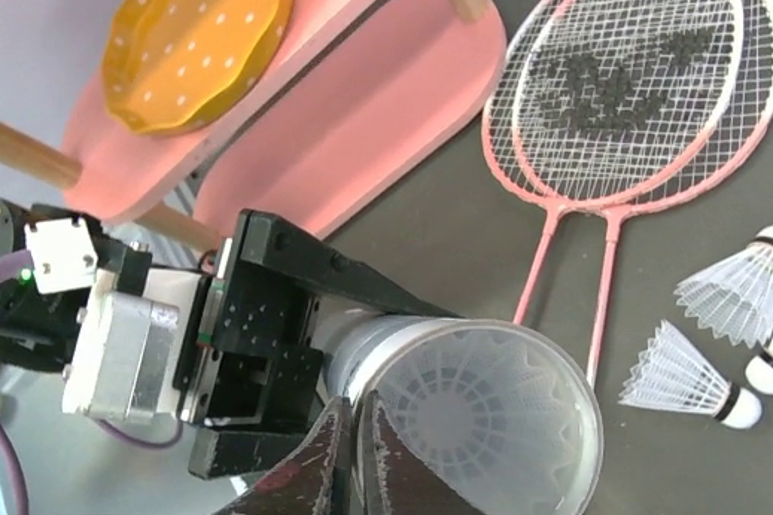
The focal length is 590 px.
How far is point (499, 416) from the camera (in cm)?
18.2
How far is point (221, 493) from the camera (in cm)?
59.1
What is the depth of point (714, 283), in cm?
36.9
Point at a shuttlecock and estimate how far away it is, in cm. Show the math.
Pixel: (673, 378)
Edge pixels: (639, 358), (743, 428)
Size in the image = √((743 − 639)² + (428 − 358)²) = 125 px
Physical size ≈ 8.0 cm
Depth = focal length × physical size / size in the image = 590 × 8.0 / 125 = 37.8 cm
